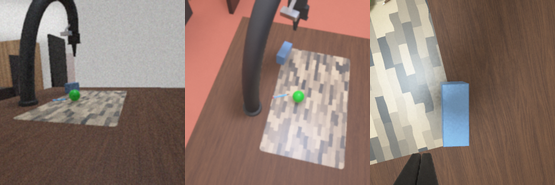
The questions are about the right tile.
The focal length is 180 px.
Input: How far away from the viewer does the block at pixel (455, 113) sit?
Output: About 29 centimeters
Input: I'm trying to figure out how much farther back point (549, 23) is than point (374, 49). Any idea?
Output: About 5 centimeters
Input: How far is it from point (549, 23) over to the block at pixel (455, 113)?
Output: About 26 centimeters
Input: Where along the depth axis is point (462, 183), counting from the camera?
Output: About 38 centimeters
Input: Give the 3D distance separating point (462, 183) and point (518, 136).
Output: About 15 centimeters
